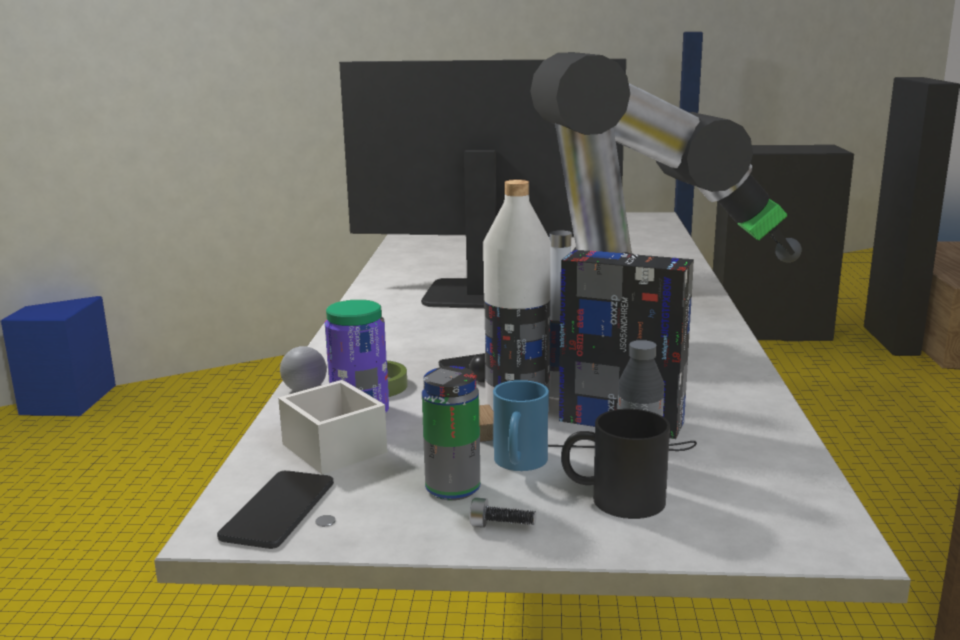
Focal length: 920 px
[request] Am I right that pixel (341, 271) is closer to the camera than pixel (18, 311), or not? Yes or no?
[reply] no
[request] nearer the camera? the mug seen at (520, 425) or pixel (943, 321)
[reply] The nearer one is the mug seen at (520, 425).
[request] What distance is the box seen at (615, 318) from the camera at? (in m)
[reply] Maybe 1.15 m.
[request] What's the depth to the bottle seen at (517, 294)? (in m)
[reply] Somewhere near 1.18 m.
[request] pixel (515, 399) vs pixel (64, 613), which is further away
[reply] pixel (64, 613)
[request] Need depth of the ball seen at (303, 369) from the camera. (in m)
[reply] I'd say 1.29 m.
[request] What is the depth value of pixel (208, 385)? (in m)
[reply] 3.57 m from the camera.
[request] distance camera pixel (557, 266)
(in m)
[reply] Somewhere near 1.25 m.
